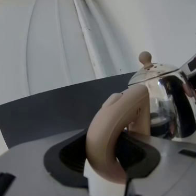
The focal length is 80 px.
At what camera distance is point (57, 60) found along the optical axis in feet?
1.731

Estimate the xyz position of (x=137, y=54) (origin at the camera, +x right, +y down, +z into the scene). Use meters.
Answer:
(0.426, -0.463, 0.710)

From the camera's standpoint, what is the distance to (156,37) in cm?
49.0

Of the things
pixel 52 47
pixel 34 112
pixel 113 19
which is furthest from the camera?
pixel 113 19

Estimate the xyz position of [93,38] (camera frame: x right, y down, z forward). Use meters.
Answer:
(-0.043, -0.518, 0.584)

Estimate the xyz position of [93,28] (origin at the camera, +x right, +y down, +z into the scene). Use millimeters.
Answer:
(-56, -752, 671)

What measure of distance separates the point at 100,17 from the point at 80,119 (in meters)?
1.082

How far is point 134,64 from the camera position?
0.790 metres

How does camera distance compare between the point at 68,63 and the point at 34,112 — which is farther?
the point at 68,63

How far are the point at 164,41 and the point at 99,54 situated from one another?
59.7 cm

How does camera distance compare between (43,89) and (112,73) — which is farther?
(112,73)

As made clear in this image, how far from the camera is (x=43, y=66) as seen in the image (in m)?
0.479

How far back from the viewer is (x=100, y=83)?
1.070 ft

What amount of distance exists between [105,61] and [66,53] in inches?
14.36

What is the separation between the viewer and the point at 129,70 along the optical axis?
2.829 feet

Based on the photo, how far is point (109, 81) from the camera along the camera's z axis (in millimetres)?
343

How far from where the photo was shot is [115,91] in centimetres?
35.2

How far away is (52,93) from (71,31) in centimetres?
71.6

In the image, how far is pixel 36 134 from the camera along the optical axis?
0.746ft

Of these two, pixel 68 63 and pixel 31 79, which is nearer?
pixel 31 79

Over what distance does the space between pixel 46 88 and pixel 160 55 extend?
38.18 inches

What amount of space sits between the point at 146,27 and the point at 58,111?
982 mm

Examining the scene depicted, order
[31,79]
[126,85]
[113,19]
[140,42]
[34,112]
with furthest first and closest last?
[113,19] → [140,42] → [31,79] → [126,85] → [34,112]
